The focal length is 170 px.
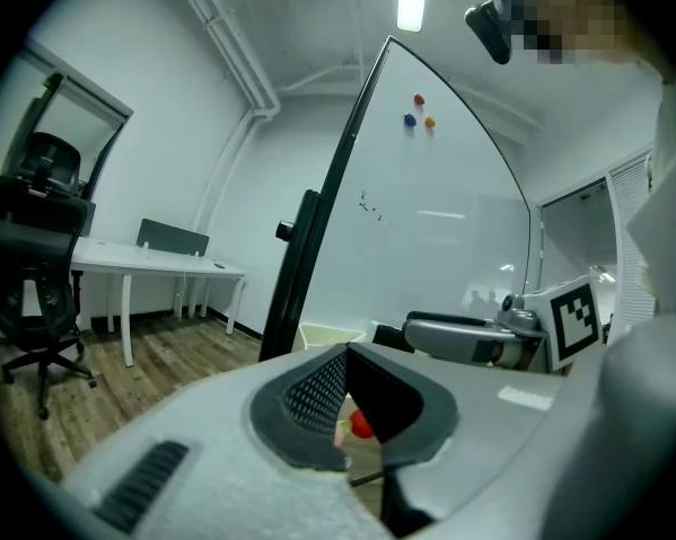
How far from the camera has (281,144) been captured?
5.752ft

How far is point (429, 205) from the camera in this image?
287mm

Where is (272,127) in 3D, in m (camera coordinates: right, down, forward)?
(-0.878, -1.870, 1.761)

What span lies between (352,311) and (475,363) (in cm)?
16.9

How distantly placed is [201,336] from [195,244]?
0.99m

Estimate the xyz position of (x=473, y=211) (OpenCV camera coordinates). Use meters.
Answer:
(0.351, -0.150, 0.357)

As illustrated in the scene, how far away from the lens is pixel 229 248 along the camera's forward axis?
1.83 meters

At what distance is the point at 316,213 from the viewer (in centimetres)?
20.9

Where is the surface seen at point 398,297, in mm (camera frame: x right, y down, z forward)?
(103, 47, 279)

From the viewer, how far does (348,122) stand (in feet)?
0.70

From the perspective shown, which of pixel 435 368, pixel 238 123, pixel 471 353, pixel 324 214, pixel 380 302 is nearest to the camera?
pixel 435 368

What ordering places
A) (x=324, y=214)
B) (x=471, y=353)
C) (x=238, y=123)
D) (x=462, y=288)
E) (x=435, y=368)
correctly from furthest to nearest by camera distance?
(x=238, y=123) → (x=462, y=288) → (x=324, y=214) → (x=471, y=353) → (x=435, y=368)

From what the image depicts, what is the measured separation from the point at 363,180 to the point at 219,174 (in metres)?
2.27

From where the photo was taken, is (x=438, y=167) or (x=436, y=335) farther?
(x=438, y=167)

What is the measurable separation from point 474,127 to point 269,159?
2106mm

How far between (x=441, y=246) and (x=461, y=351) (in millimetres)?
253

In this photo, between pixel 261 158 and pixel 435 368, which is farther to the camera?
pixel 261 158

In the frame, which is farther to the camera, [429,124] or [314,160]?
[314,160]

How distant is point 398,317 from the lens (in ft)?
0.93

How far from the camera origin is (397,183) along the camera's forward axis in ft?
0.84

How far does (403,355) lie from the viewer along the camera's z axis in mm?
88

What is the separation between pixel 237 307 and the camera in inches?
70.73
